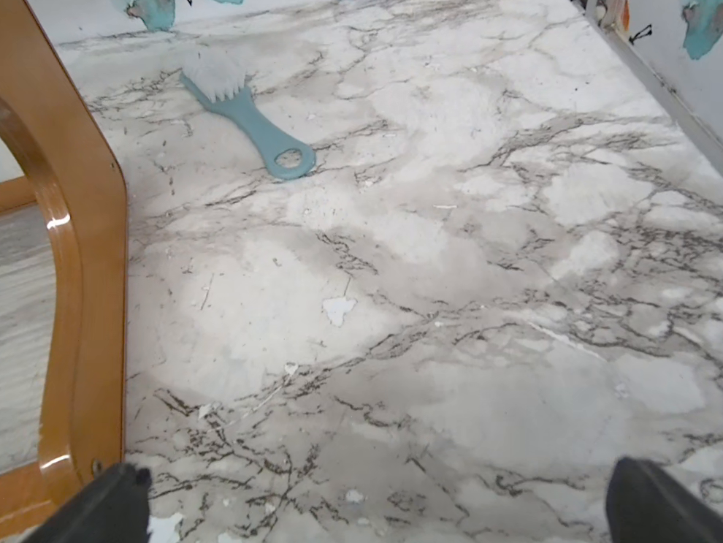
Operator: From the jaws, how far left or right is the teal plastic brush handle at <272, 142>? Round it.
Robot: It comes to 6 cm to the left.
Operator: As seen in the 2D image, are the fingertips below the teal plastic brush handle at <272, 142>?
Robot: Yes.
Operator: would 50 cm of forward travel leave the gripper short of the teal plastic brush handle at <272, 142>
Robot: no
